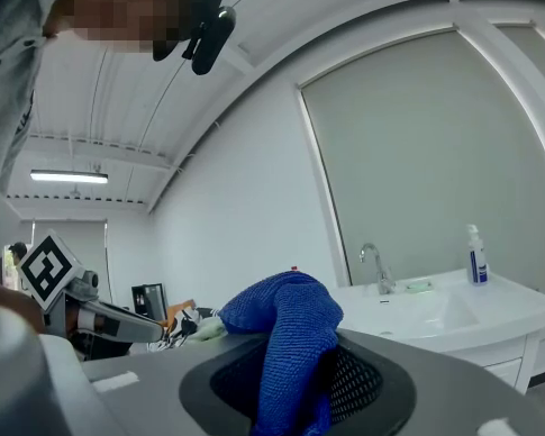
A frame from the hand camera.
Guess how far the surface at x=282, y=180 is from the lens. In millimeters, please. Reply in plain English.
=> The surface at x=282, y=180 lies at roughly 1219 mm from the camera.
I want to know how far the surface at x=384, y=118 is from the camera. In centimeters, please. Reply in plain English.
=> Along the camera's viewing axis, the surface at x=384, y=118 is 91.3 cm out.
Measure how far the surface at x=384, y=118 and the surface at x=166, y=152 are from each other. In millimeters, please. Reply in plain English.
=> A string stretched from the surface at x=384, y=118 to the surface at x=166, y=152 would measure 2822 mm.
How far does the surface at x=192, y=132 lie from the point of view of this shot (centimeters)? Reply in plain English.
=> Along the camera's viewing axis, the surface at x=192, y=132 is 204.9 cm out.
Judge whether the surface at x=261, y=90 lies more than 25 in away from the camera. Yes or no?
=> Yes.
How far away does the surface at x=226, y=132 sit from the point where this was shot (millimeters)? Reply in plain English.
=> The z-distance from the camera to the surface at x=226, y=132 is 1820 mm.
